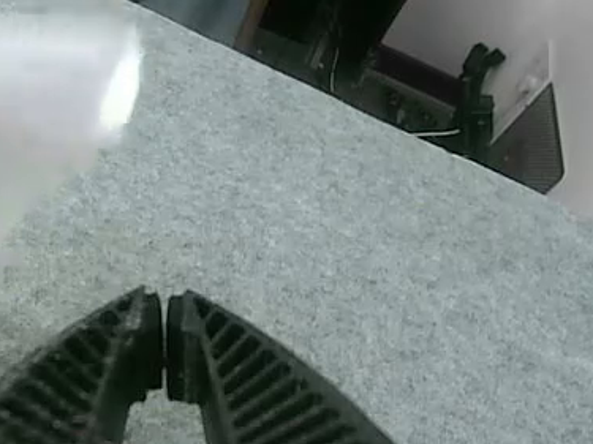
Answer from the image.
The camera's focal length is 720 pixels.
Of the spot at pixel 135,165 and the spot at pixel 185,362, the camera is farther from the spot at pixel 135,165.
The spot at pixel 491,59 is at a depth of 178.3 cm.
The depth of the spot at pixel 37,21 is 46.9 cm.
The spot at pixel 135,165 lies at a distance from the spot at pixel 336,338 of about 15.6 cm.
The distance of the spot at pixel 185,362 from the spot at pixel 491,59 is about 177.8 cm.
From the spot at pixel 280,410 to the spot at pixel 37,21 it is 44.0 cm.
The range from the camera to the spot at pixel 449,384 is 41.4 cm.
The distance from the camera to the spot at pixel 280,410 comes out to 9.8 cm.
